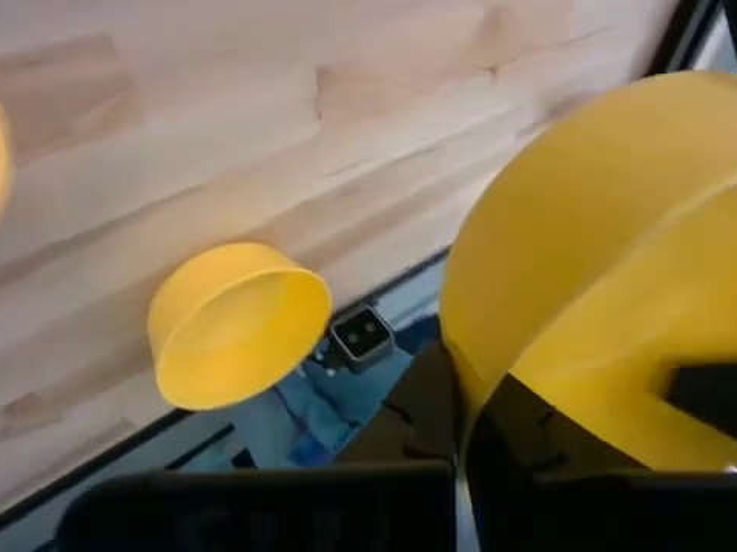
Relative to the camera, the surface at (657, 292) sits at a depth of 13.8 centimeters.
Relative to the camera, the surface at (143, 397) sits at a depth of 41.7 centimeters.
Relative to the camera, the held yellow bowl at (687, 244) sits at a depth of 12.7 centimeters.
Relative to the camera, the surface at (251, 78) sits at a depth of 30.7 centimeters.
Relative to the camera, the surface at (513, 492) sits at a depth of 6.4 centimeters.
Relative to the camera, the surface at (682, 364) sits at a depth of 14.7 centimeters.
